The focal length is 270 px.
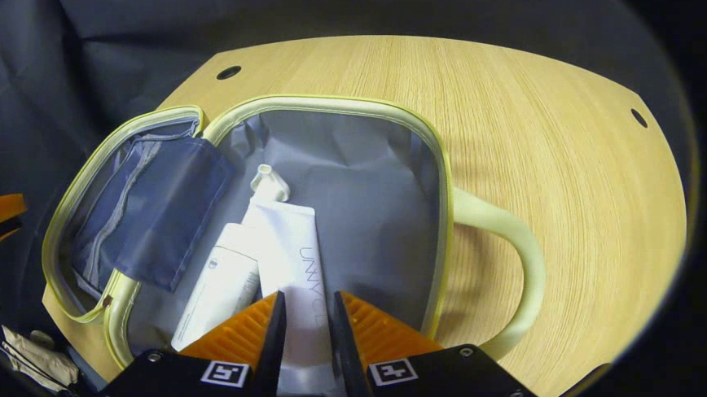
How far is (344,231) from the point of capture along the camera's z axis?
0.219m

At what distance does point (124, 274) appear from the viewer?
13.2 cm

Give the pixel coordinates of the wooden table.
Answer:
(554, 128)

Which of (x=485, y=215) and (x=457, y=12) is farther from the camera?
(x=457, y=12)

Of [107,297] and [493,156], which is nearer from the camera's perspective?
[107,297]

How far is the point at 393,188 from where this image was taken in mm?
232

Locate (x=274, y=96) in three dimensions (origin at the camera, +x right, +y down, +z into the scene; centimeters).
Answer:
(-7.3, -11.2, 22.8)

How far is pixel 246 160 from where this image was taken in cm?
25.8

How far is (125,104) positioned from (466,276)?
95.6 centimetres

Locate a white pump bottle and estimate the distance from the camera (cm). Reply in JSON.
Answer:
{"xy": [215, 290], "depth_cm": 15.4}

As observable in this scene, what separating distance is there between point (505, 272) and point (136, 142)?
478mm

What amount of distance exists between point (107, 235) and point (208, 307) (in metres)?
0.207

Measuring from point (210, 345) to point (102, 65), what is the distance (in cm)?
88.5

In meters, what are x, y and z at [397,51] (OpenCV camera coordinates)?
(0.087, -0.277, 0.377)

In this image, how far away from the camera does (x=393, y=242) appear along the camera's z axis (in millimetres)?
208

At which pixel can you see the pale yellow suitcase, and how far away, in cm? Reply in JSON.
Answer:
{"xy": [318, 102], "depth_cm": 21.7}

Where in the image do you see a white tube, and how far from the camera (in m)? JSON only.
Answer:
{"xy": [293, 259], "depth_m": 0.176}

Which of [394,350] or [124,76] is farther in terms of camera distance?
[124,76]

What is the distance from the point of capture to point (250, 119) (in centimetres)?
24.0

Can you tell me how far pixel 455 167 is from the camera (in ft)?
0.829

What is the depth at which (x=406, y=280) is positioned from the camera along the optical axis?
190 mm
